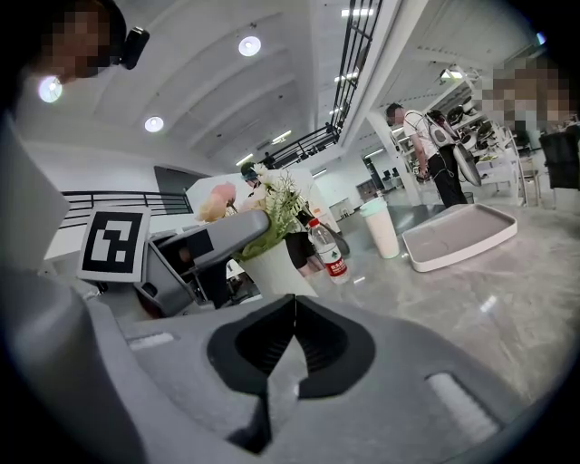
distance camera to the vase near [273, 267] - 0.2 m
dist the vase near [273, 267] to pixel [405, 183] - 3.6 m
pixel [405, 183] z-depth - 2.5 m
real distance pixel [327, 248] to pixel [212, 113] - 6.7 m
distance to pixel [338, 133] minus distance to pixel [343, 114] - 1.0 m
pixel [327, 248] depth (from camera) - 0.4 m
